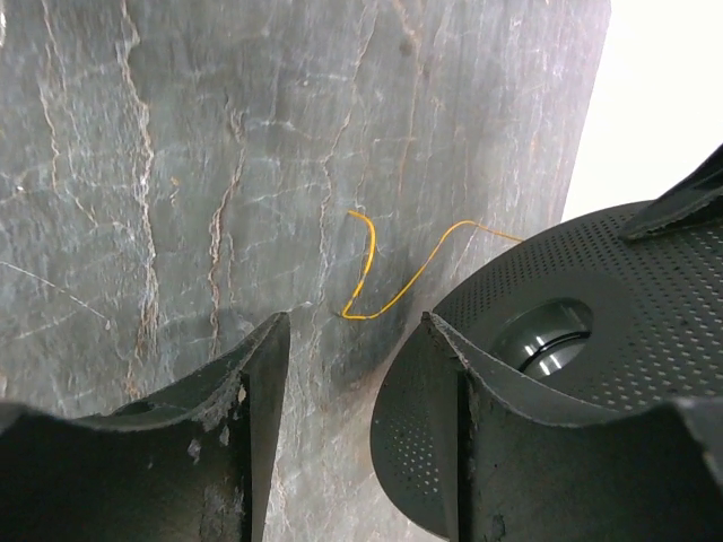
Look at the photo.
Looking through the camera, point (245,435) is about 9.1 centimetres away.
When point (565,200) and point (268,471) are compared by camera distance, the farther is point (565,200).
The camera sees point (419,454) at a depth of 19.2 centimetres.
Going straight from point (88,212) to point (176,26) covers 5.7 centimetres.
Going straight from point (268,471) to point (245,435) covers 3.1 centimetres.
